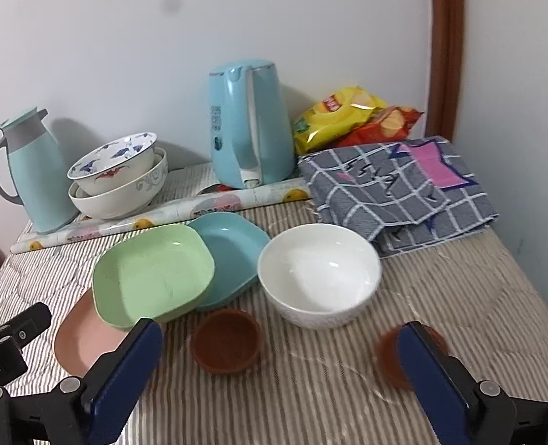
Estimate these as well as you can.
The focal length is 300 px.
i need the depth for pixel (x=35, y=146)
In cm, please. Approximately 41.2 cm.
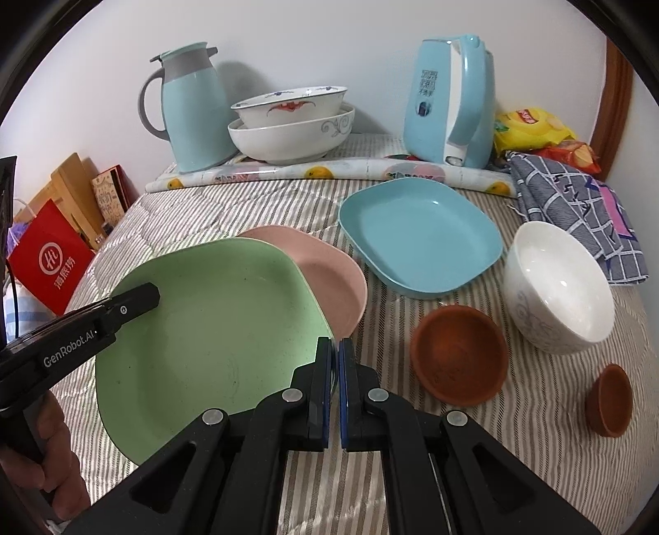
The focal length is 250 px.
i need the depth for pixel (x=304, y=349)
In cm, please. Approximately 14.0 cm.
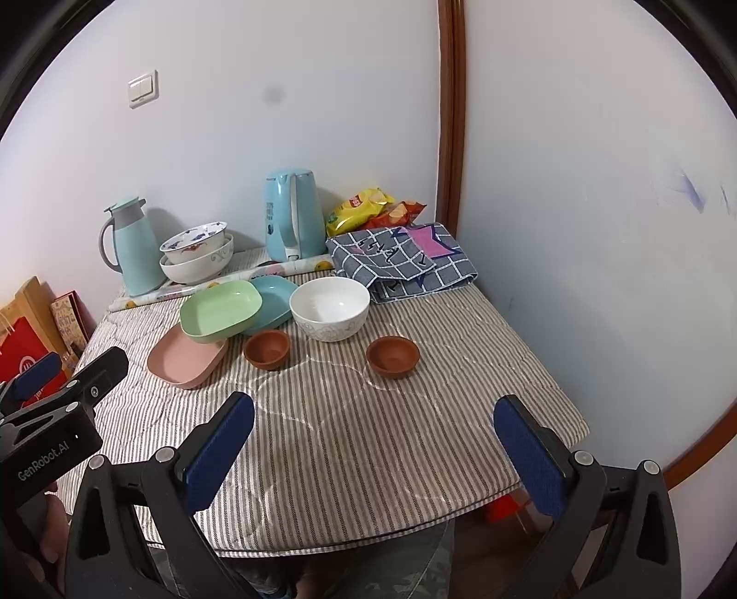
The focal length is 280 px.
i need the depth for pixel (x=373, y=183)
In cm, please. Approximately 70.5 cm.
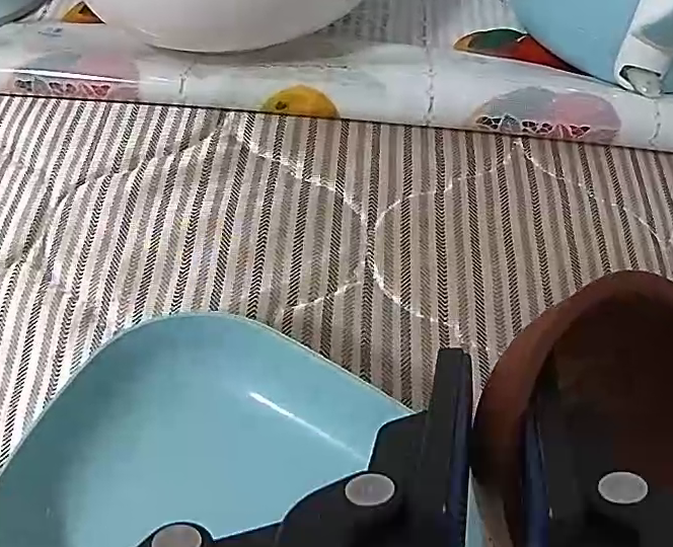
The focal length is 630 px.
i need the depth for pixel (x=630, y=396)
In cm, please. Approximately 11.9 cm.
